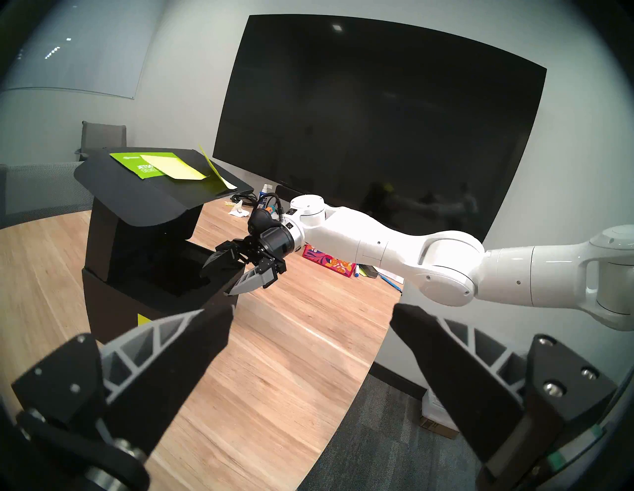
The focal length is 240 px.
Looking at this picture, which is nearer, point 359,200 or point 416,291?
point 359,200

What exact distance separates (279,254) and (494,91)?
1144 millimetres

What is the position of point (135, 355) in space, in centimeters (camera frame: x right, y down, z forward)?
(-5.2, 3.3, 6.2)

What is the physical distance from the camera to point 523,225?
0.995 meters

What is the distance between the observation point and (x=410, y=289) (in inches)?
51.80

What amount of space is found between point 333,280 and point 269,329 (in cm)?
41.3

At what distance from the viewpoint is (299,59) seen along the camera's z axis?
1.201 meters

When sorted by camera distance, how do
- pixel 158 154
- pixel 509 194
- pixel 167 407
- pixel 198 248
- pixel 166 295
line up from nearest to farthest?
pixel 167 407 → pixel 158 154 → pixel 166 295 → pixel 198 248 → pixel 509 194

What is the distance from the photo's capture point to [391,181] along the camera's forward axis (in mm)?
1132

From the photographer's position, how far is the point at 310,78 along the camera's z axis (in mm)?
1198

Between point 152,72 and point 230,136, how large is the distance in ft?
4.567

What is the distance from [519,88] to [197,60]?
6.909 ft

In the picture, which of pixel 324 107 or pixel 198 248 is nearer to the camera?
pixel 198 248

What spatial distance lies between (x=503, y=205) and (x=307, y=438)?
1.215 m

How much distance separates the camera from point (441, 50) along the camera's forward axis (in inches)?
36.07

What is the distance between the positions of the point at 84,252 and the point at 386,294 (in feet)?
3.415

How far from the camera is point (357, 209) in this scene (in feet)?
4.051

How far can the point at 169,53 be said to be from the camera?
174.5cm

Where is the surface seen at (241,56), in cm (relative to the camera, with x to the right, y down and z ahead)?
(-45.3, -116.1, 133.7)

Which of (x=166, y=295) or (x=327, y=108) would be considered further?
(x=327, y=108)

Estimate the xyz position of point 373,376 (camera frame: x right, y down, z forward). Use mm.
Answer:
(387, 873, 1512)

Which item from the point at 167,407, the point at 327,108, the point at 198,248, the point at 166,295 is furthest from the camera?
the point at 327,108

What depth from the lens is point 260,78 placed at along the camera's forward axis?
131.7 centimetres
